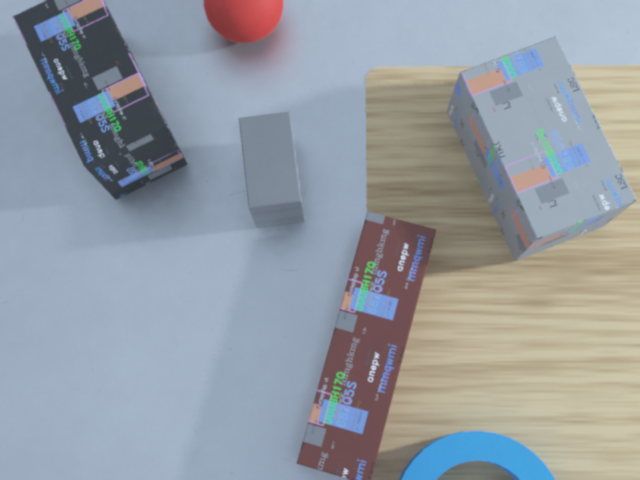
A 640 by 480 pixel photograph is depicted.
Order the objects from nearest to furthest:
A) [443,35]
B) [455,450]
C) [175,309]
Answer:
[455,450]
[175,309]
[443,35]

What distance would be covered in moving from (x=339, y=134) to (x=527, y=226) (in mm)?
168

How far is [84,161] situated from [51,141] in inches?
4.33

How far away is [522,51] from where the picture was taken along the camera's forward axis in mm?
593

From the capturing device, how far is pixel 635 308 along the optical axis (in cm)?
62.7

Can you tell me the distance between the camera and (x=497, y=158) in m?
0.58

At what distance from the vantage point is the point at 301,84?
672 mm

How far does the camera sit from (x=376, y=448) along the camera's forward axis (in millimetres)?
571

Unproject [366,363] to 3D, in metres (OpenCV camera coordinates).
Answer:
(0.031, 0.084, 0.584)

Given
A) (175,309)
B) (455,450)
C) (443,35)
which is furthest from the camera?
(443,35)

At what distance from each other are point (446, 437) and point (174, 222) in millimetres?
253

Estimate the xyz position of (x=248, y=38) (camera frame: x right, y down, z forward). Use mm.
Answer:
(-54, -152, 651)

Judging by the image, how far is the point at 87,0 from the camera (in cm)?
59.8

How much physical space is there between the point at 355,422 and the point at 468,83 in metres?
0.24

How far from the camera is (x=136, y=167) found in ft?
2.02

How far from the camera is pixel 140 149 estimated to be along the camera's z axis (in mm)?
591

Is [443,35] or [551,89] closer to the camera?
[551,89]

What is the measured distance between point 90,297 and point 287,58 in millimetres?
238

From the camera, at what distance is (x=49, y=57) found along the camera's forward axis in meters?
0.59

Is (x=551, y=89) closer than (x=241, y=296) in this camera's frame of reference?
Yes

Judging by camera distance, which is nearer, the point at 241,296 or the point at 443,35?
the point at 241,296

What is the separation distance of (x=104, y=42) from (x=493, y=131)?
27.2cm

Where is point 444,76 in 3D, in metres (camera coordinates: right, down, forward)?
(0.097, -0.127, 0.670)
